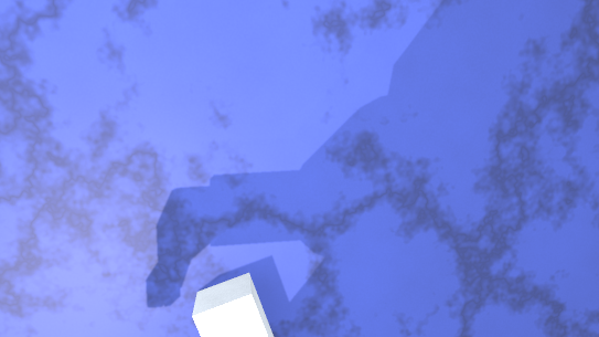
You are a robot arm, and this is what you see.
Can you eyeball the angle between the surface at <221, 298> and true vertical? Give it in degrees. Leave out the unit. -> 0
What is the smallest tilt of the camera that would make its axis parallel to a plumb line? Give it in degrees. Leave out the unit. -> 12
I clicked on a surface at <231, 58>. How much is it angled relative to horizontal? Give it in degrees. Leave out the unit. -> 0
